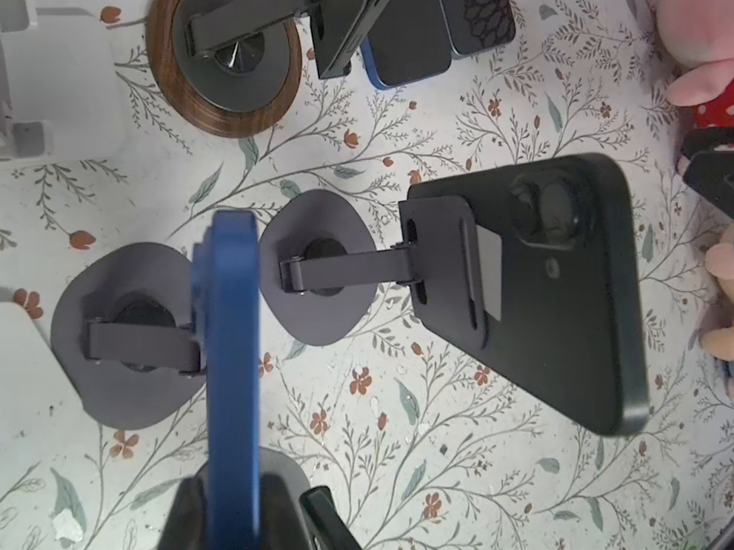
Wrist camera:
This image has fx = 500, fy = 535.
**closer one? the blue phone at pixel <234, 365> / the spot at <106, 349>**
the blue phone at pixel <234, 365>

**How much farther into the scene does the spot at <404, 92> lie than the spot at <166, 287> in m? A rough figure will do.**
about 0.10 metres

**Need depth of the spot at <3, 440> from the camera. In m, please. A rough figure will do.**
about 0.19 metres

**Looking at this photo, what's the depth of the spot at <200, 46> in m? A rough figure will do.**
about 0.23 metres

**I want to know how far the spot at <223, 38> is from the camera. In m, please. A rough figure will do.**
about 0.23 metres

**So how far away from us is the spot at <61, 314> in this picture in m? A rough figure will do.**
about 0.21 metres

